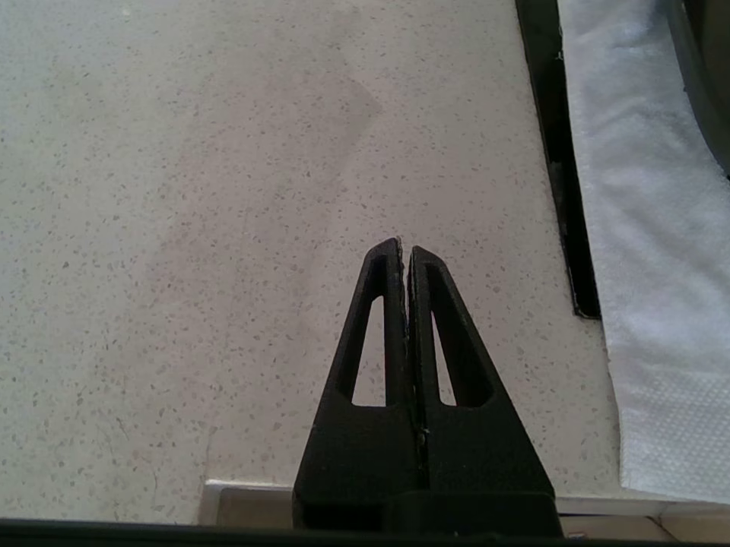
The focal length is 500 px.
Can you tell if the spot at (427, 46) is closer to the camera than the white towel at pixel (683, 319)? Yes or no? No.
Which is at less depth: the spot at (155, 45) or the spot at (176, 384)? The spot at (176, 384).
How much distance separates the camera from the spot at (9, 137)? 375 mm.
170 mm — is the spot at (617, 262) closer than that to the camera? Yes or no? No.
